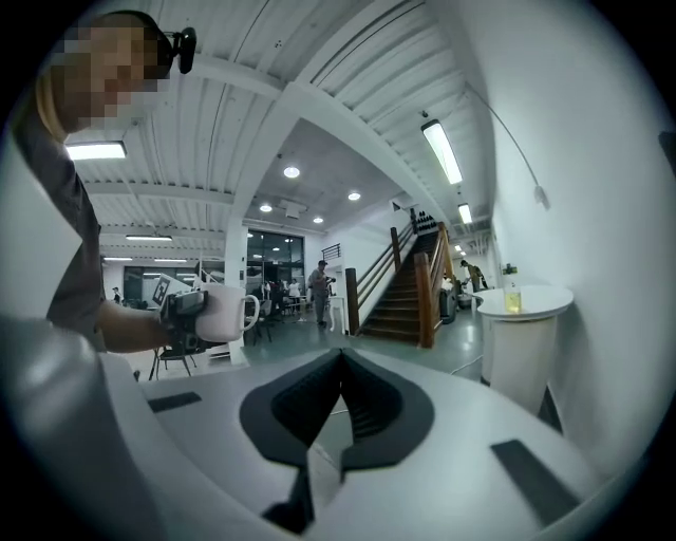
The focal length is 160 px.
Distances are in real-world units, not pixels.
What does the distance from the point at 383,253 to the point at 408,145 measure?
104.37 inches

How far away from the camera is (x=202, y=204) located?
7.614ft

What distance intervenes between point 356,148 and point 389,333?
2.660 m

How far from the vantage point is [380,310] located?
10.701ft

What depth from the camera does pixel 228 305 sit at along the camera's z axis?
21.2cm

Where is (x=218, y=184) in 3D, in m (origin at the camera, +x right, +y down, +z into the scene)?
(-1.933, -1.341, 1.952)

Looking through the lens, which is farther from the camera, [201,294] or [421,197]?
[421,197]

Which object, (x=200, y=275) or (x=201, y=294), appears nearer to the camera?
(x=201, y=294)

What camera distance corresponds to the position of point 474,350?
4.921 ft

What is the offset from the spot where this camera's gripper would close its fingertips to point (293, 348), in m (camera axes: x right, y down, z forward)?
(-0.777, 1.213, 2.265)

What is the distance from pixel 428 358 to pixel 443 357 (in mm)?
175

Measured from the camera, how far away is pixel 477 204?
2915mm

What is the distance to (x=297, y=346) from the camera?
2465 millimetres

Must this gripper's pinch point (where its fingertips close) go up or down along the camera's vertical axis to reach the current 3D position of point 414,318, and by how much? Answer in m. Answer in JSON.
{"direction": "down", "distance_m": 0.783}

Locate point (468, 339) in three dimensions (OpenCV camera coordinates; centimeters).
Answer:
(184.4, 101.5, 185.1)

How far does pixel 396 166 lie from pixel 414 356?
7.848 feet

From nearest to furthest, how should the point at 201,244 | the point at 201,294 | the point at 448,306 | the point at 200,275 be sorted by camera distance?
the point at 201,294 < the point at 200,275 < the point at 448,306 < the point at 201,244

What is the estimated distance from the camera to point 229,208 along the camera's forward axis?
248.7 centimetres

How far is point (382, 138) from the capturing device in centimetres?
155.9

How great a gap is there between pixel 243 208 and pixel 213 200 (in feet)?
1.716

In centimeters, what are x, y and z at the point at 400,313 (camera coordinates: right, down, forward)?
(112.3, 82.3, 286.8)

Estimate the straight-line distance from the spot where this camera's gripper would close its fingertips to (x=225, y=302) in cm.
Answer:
19.8

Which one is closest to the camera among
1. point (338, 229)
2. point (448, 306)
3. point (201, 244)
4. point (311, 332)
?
point (448, 306)

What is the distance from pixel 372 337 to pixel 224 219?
397.1 centimetres

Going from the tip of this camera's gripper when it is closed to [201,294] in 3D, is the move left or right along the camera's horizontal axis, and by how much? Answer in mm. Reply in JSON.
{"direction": "left", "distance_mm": 196}

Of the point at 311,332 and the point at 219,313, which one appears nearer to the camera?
the point at 219,313

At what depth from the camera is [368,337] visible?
2.688 meters
